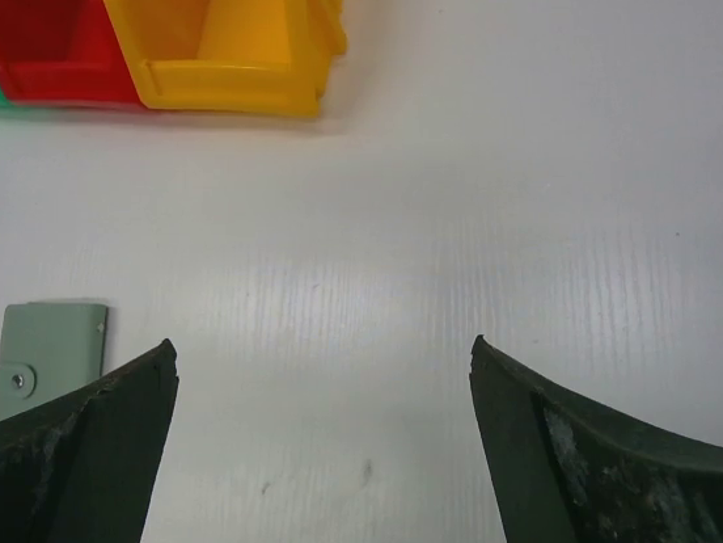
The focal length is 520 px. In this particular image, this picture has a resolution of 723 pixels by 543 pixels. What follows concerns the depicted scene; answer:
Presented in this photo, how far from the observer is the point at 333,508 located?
0.275 m

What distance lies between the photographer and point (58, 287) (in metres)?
0.353

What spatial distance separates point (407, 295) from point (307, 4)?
16.0 centimetres

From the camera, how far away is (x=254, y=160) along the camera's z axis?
0.329 m

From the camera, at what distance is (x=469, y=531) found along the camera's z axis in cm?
25.5

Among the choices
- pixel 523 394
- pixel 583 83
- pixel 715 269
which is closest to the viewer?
pixel 523 394

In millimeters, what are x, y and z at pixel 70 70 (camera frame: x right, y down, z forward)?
(-188, -130, 326)

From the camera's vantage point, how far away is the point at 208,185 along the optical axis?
0.335 metres

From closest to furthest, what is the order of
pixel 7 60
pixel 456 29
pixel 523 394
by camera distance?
1. pixel 523 394
2. pixel 456 29
3. pixel 7 60

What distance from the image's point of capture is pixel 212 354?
1.021 ft

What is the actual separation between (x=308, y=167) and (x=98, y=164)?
16.4 centimetres

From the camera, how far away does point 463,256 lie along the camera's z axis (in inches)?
11.13

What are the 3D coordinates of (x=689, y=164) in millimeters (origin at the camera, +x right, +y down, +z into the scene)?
(164, -53, 262)

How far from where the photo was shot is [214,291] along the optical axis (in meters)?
0.320

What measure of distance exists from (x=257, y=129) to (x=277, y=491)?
0.730 feet

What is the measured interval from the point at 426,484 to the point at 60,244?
0.298 m

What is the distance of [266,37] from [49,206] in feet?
0.659

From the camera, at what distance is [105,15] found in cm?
29.3

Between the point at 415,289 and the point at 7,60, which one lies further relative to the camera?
the point at 7,60

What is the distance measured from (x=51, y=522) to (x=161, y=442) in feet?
0.164

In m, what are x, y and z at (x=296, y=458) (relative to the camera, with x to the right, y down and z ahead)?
(-0.037, 0.105, 0.285)

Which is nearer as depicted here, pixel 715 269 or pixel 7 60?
pixel 715 269
